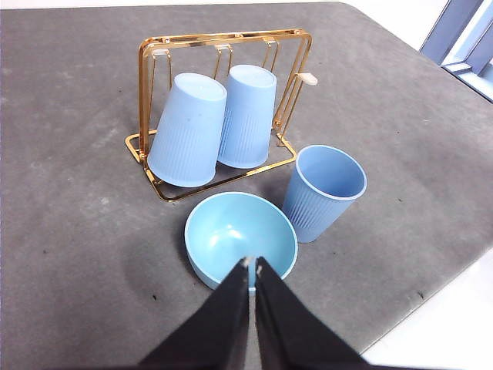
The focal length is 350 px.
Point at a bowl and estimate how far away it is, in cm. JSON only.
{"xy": [232, 227], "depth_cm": 41.1}
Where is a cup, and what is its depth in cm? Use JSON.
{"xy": [327, 181], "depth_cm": 44.2}
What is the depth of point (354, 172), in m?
0.412
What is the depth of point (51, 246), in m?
0.366
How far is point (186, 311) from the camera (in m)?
0.356
